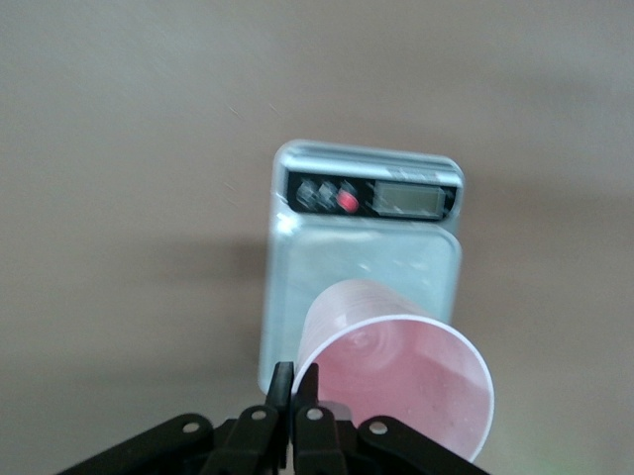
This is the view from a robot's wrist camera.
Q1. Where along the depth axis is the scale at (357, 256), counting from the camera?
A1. approx. 29.1cm

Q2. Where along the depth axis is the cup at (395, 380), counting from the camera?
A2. approx. 21.1cm

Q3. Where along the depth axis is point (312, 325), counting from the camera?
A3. approx. 18.0cm

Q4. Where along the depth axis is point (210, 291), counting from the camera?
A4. approx. 30.2cm

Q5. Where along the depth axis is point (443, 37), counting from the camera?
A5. approx. 29.8cm

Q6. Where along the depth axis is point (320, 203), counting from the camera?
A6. approx. 28.7cm

